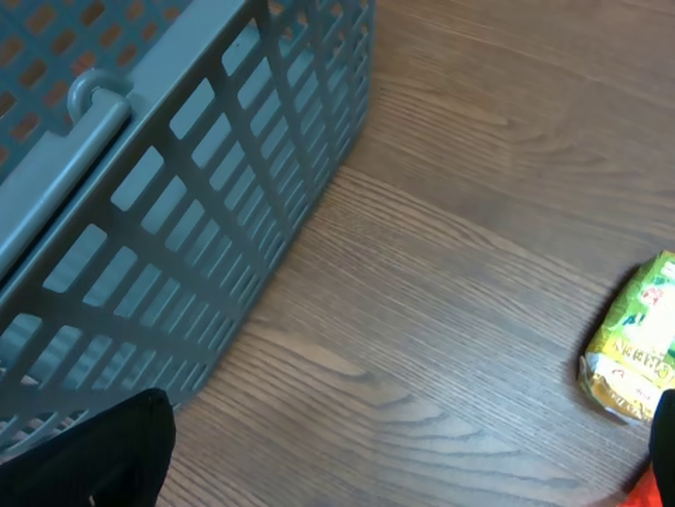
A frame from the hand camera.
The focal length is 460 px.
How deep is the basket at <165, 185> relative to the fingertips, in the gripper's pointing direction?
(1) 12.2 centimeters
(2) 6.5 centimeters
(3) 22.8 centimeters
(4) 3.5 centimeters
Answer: (1) 12.2 centimeters
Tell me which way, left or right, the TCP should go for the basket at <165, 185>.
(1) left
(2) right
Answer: (1) left
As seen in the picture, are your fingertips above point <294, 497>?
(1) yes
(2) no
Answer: (1) yes
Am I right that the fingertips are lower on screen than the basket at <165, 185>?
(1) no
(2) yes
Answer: (2) yes
